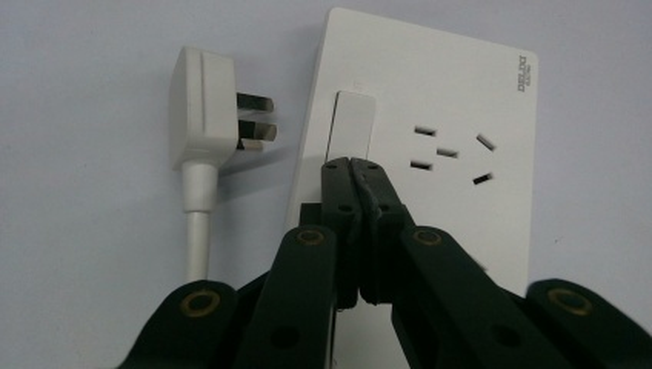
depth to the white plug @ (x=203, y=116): 4.0 in
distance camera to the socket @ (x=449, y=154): 4.7 in
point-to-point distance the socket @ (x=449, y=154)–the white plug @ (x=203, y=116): 3.3 in
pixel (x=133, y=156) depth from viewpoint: 5.1 in
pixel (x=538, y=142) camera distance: 5.9 in
